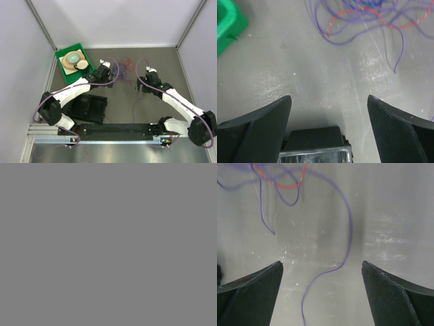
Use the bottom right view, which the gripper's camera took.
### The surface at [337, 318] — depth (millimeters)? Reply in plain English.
Along the camera's viewing axis, the surface at [337, 318] is 261 millimeters out.

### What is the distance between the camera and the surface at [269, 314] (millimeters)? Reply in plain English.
From where the picture was taken, the surface at [269, 314] is about 112 millimeters away.

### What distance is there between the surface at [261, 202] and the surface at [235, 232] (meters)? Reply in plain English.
Going straight from the surface at [261, 202] to the surface at [235, 232] covers 0.089 meters.

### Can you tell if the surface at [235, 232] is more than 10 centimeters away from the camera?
Yes

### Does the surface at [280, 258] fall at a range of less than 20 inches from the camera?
Yes

